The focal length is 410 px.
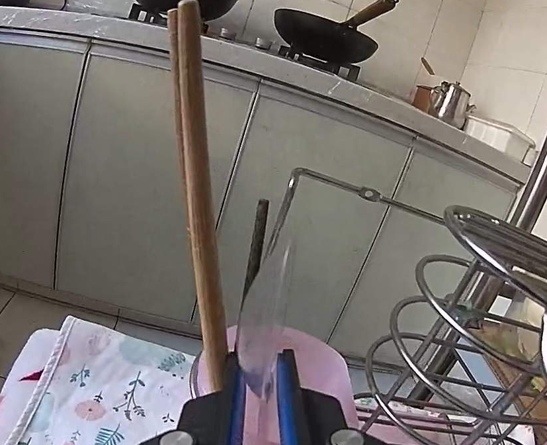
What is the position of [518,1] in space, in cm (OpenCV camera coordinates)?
(87.7, -81.8, 112.0)

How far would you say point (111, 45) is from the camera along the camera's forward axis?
783 millimetres

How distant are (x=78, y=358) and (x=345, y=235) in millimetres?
810

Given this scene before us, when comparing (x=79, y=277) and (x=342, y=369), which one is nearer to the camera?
(x=342, y=369)

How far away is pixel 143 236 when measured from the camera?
962 millimetres

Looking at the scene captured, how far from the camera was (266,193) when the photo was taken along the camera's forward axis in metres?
0.954

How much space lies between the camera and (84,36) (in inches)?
30.10

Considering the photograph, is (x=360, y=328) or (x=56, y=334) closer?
(x=56, y=334)

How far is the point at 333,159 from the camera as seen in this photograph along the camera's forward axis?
36.96 inches

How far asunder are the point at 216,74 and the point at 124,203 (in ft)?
1.206

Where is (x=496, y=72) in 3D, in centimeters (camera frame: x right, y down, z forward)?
(77.5, -54.0, 120.9)

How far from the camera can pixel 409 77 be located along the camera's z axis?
1410mm

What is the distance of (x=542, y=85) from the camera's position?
3.219 ft

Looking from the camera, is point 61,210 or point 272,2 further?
point 272,2

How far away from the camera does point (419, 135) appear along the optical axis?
3.061ft

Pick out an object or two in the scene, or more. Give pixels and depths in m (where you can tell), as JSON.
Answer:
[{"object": "clear utensil", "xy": [270, 314]}, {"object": "pink cup", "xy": [326, 367], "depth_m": 0.152}]

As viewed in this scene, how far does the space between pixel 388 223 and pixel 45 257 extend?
0.897 meters

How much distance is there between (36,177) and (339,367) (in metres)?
0.951
